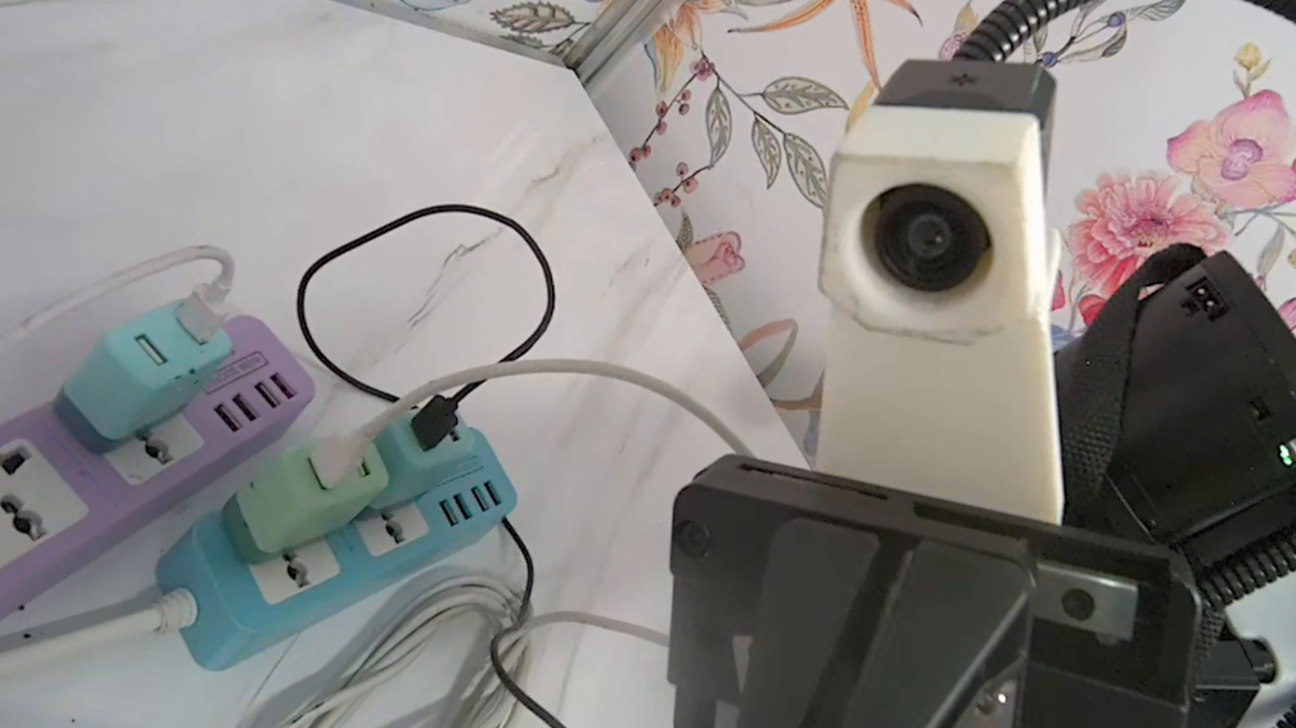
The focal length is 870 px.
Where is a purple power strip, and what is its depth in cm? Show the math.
Position in the image: (10, 509)
Edges: (30, 411), (116, 542)
Apparent size = √((116 - 30)² + (542 - 411)²) = 157 px
Actual size ≈ 5.3 cm
Depth = focal length · actual size / apparent size = 870 · 5.3 / 157 = 29.4 cm
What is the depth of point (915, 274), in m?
0.14
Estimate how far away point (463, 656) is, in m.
0.41
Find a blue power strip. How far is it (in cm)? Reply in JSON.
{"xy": [251, 615], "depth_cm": 32.1}
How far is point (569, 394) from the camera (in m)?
0.59
